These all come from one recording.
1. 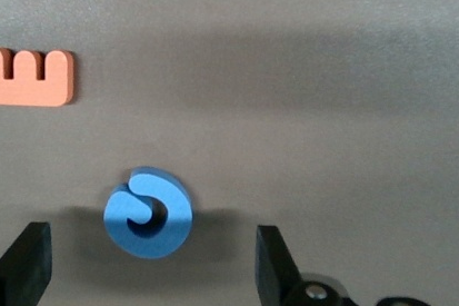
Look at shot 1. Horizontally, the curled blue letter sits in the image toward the left.
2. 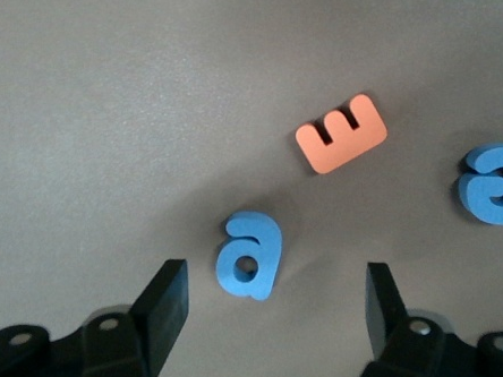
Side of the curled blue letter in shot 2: right.
